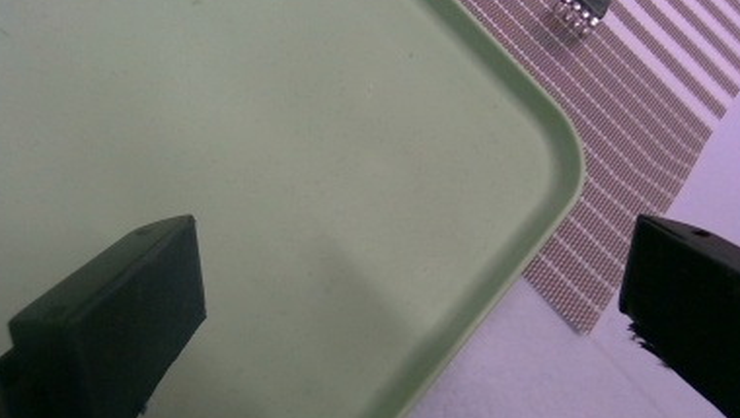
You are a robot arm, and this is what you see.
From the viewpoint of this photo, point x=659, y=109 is two hundred twenty-four millimetres away.
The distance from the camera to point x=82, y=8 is one hundred fifty-five millimetres.
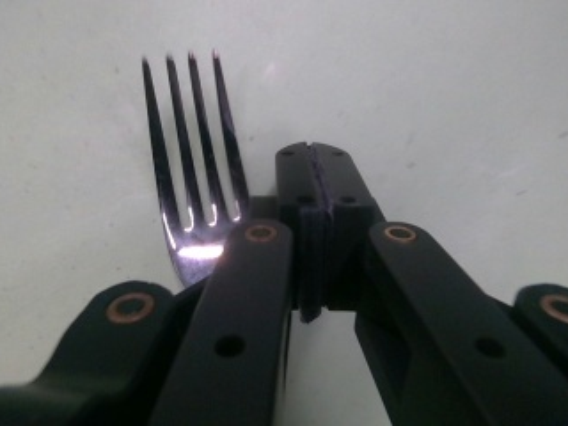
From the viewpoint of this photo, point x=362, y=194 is eighty-six millimetres away.
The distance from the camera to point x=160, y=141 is one hundred two millimetres.
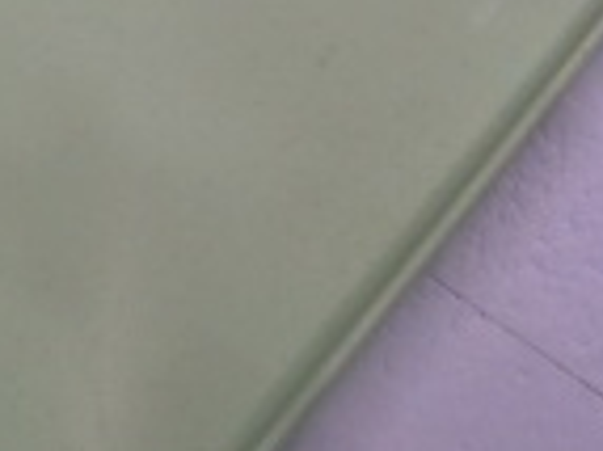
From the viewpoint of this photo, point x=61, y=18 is two hundred thirteen millimetres away.
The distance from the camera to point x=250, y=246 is one hundred ninety millimetres.
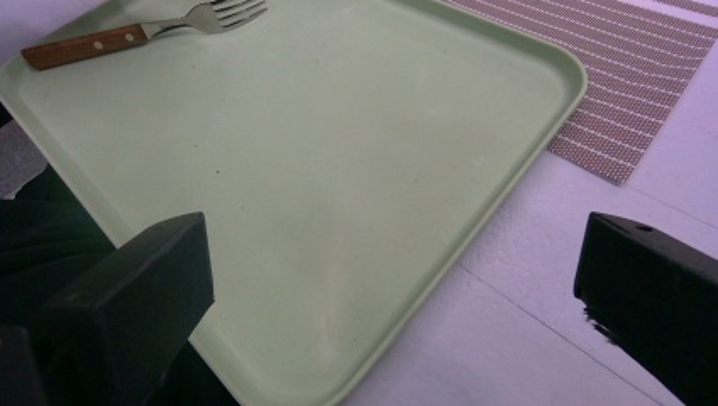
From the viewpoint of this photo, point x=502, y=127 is two hundred twenty millimetres away.
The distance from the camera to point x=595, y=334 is one hundred sixty-two millimetres.
